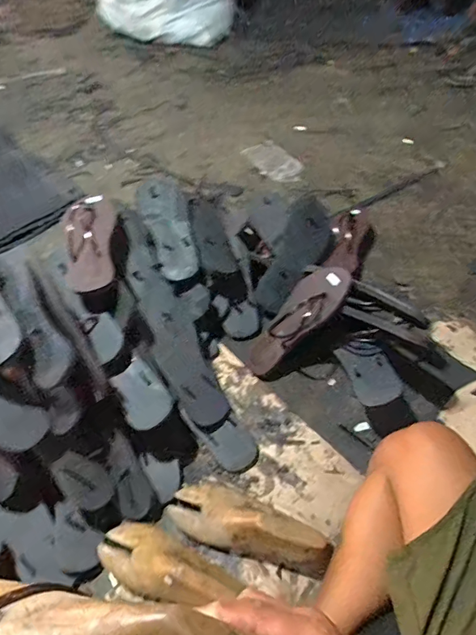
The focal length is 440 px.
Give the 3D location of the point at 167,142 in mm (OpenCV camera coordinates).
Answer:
(-222, -550, 1370)

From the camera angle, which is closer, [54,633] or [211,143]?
[54,633]

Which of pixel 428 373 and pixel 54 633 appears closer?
pixel 54 633

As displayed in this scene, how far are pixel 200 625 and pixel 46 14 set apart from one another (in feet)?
7.940

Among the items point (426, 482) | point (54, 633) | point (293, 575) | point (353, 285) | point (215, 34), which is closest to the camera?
point (54, 633)

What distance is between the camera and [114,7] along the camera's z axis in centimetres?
184.4

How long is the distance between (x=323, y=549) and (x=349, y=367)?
0.290 m

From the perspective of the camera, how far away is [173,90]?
62.49 inches

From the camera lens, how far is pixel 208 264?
2.714ft

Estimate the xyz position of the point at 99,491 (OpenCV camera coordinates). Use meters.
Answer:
(-0.208, 0.261, 0.654)

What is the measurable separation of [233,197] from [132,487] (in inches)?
30.41

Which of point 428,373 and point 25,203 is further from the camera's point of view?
point 25,203

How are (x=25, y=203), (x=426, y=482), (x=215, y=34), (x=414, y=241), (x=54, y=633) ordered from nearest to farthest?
(x=54, y=633)
(x=426, y=482)
(x=414, y=241)
(x=25, y=203)
(x=215, y=34)

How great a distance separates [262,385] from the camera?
31.00 inches

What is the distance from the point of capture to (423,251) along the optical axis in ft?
3.302

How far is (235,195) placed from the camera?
115.5 cm

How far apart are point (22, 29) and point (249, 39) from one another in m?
1.031

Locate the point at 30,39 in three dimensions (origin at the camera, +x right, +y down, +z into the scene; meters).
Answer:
(-0.942, -1.259, 1.975)

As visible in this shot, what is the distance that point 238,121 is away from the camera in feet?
4.447

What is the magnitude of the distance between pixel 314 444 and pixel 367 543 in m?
0.221

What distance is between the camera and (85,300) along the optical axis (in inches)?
27.09

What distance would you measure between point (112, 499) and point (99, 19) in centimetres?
212.8

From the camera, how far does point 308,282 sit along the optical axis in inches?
29.91
